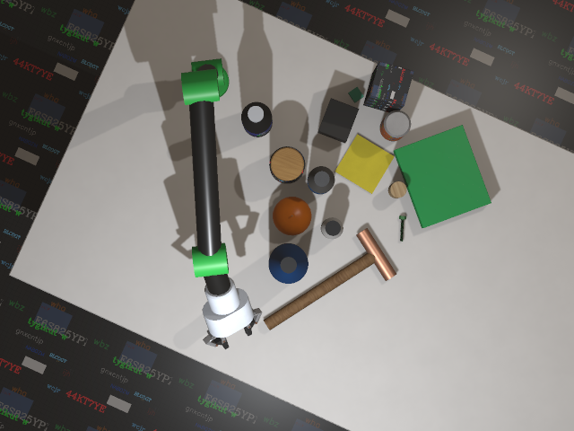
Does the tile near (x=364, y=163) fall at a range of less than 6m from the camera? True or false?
true
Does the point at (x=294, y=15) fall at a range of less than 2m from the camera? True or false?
false
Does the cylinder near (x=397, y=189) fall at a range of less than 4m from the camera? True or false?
true
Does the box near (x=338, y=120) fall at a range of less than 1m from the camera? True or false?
false
